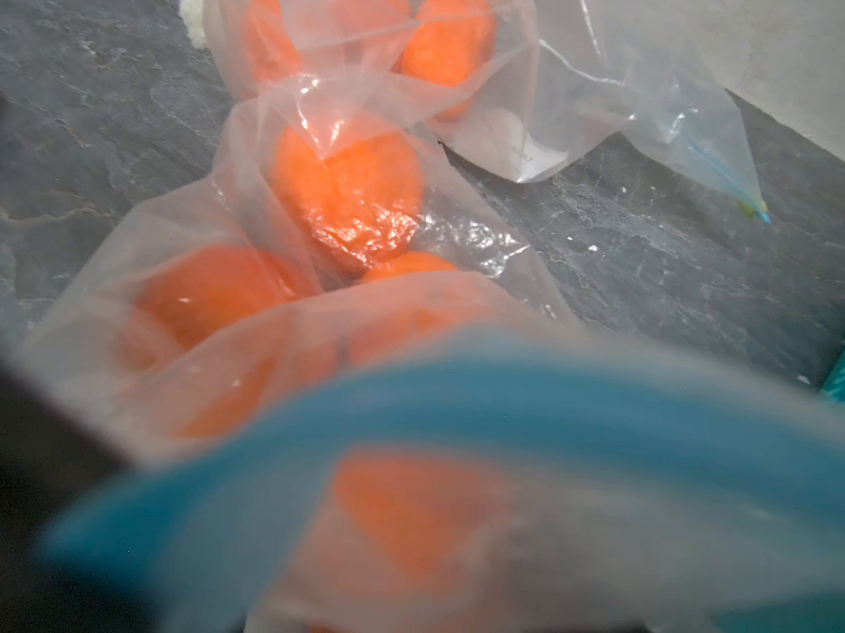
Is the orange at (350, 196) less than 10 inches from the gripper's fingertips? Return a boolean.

true

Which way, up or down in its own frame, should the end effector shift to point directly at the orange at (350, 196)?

up

